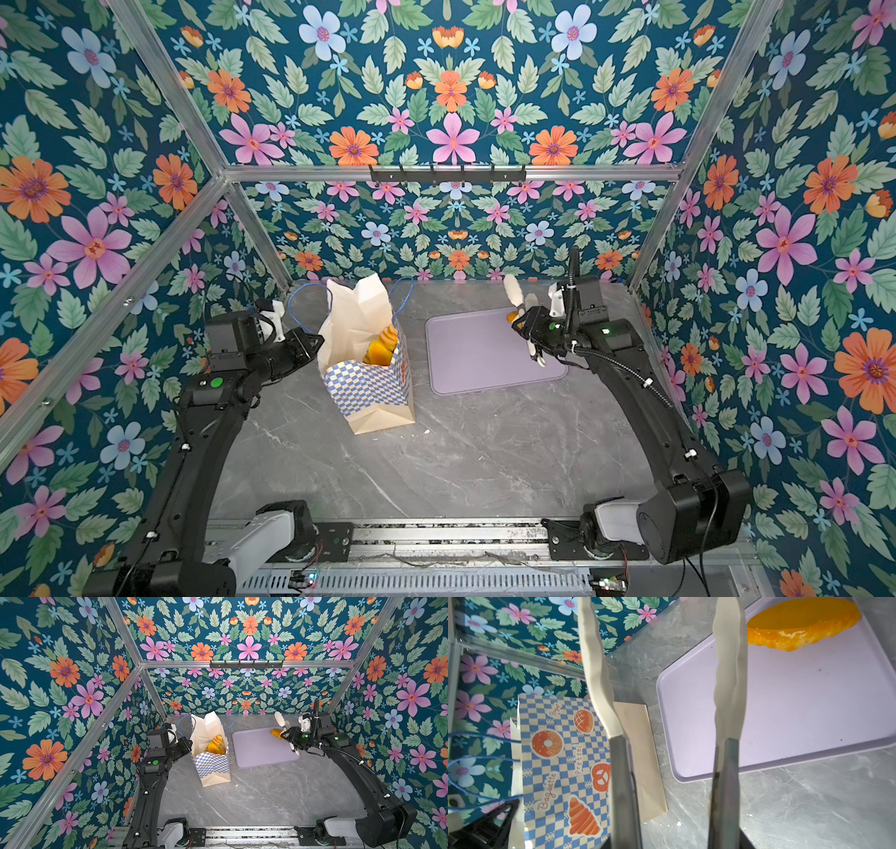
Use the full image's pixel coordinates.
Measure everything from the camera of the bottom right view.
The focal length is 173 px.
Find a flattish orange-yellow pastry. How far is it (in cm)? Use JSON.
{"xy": [802, 624], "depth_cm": 23.3}
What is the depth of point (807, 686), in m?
0.266
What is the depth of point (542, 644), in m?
0.618
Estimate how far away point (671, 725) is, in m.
0.439
